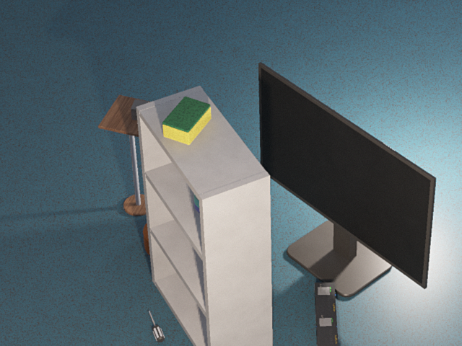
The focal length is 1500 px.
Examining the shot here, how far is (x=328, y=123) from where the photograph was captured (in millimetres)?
3350

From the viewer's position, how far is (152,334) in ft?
11.297

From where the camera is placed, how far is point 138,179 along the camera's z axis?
3835 mm

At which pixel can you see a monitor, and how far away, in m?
(345, 190), 3.430 m

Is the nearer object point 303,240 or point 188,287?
point 188,287

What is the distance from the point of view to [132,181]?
3.830 m

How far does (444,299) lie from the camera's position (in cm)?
349.6

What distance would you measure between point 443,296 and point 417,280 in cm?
15.3

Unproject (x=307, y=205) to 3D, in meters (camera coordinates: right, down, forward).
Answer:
(0.184, 0.077, 3.588)

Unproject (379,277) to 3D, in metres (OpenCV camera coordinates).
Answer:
(0.352, 0.247, 3.551)

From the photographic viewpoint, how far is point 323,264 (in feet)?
11.734

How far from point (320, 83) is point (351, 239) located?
68.9cm

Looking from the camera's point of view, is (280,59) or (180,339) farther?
(280,59)

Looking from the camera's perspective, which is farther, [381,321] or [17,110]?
[17,110]

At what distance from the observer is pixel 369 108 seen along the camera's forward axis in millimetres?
4015

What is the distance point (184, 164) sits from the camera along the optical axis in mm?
3062

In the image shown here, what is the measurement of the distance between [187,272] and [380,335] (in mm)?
473

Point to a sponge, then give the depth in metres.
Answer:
(186, 120), 3.102 metres

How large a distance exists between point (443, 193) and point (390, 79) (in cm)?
46.9
